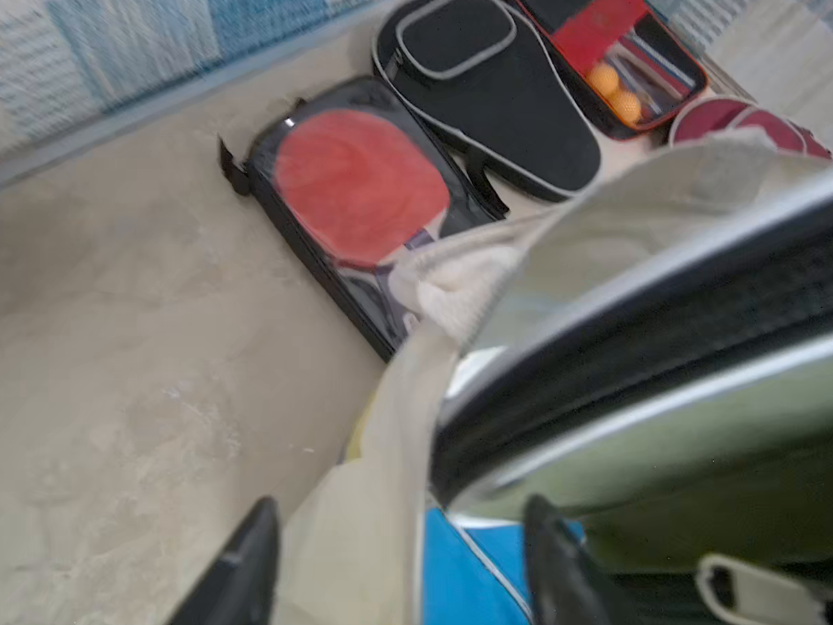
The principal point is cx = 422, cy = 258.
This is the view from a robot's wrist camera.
Please provide the x, y, z coordinates, in cm, of the red paddle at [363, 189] in a frame centered at the closed fingertips of the gripper and aligned with the camera (x right, y down, z forward).

[-3.8, -10.4, 33.6]

